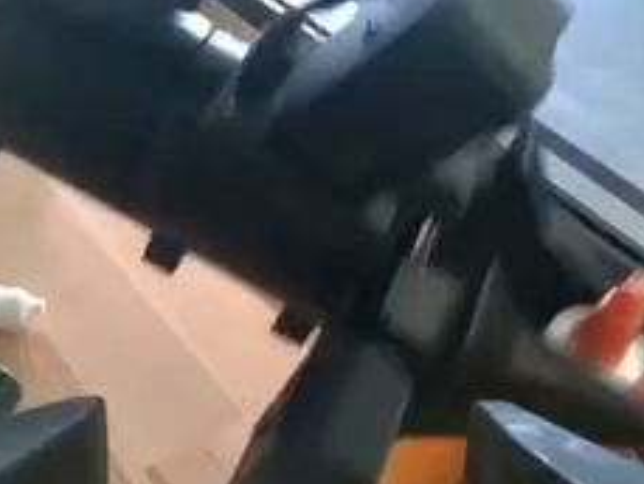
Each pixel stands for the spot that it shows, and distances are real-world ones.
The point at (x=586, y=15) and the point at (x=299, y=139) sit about 101.4 inches from each other.
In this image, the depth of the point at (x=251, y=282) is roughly 9.3 inches.
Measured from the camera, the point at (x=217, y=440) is 13.3 inches away.
